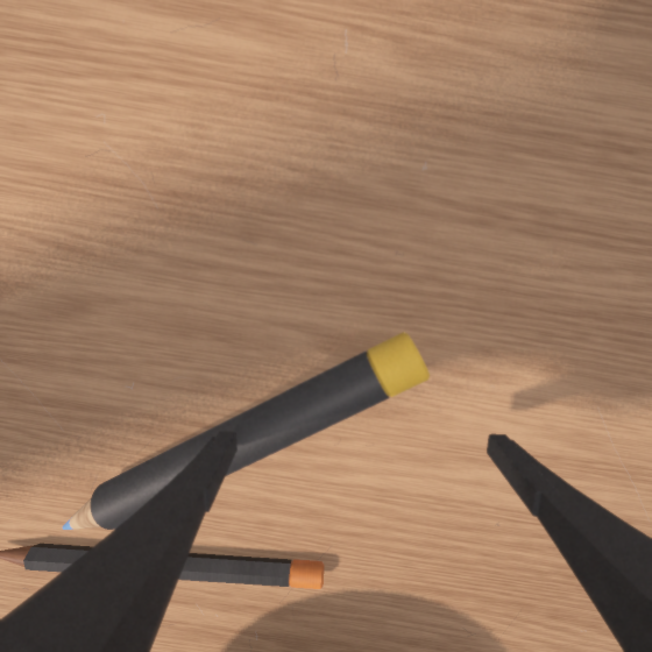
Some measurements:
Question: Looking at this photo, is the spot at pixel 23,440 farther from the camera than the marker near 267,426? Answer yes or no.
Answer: yes

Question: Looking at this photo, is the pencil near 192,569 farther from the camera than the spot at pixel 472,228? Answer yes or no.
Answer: yes

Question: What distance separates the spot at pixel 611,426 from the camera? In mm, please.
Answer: 128 mm

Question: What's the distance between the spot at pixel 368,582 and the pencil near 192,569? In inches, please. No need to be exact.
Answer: 3 in

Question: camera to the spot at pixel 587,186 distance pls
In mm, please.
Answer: 108 mm

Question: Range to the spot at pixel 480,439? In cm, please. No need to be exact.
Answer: 13 cm

